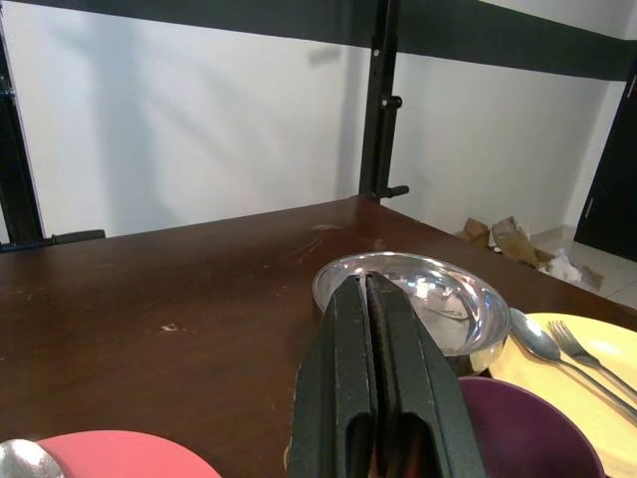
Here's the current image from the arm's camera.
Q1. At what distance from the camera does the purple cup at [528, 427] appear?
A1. Around 9.1 in.

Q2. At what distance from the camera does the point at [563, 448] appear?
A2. Around 8.4 in.

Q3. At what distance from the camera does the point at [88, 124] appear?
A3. Around 31.1 in.

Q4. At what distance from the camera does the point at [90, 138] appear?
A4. Around 31.7 in.

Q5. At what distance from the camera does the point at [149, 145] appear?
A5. Around 34.3 in.

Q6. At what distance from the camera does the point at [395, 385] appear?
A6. Around 2.7 in.

